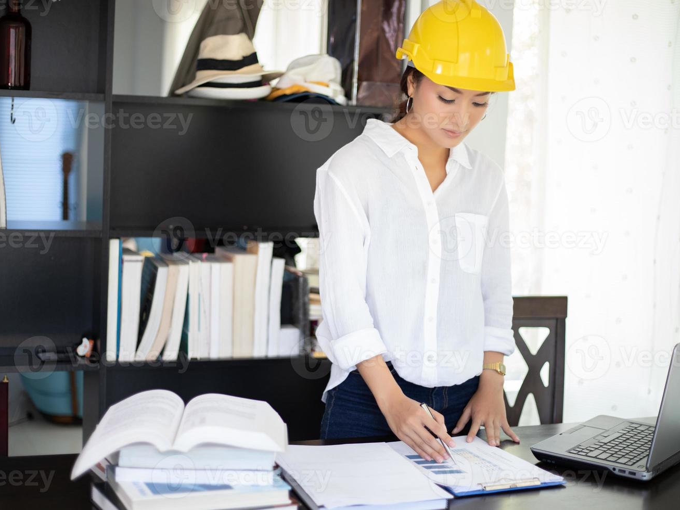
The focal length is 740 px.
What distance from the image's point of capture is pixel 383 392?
147 cm

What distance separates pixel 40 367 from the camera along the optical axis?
2.32 meters

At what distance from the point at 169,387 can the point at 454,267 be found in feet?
4.72

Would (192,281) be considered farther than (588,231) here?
No

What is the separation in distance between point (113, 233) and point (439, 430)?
1.38 m

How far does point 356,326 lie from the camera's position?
1.50 metres

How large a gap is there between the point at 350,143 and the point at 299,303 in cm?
109

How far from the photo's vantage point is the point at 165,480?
1.04m

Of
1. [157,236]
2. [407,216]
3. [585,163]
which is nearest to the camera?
[407,216]

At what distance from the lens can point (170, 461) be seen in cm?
104

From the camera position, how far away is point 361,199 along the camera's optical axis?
5.19 feet

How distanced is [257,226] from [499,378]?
1.31 m

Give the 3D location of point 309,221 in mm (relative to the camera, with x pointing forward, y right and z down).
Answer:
(2781, -113, -124)

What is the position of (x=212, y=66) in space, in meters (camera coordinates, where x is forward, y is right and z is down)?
(2.42, -0.42, -0.61)

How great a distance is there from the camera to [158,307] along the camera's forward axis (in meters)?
2.41

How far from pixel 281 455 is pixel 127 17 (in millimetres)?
1862

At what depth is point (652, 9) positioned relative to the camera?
114 inches

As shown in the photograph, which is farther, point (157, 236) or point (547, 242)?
point (547, 242)

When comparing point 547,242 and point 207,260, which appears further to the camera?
point 547,242

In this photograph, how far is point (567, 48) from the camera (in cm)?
291

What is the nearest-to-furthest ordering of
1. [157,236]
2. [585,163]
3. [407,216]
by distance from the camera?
[407,216]
[157,236]
[585,163]

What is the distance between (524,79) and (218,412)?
7.57ft

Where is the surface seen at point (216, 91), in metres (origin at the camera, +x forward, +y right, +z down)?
(2.41, -0.40, -0.53)
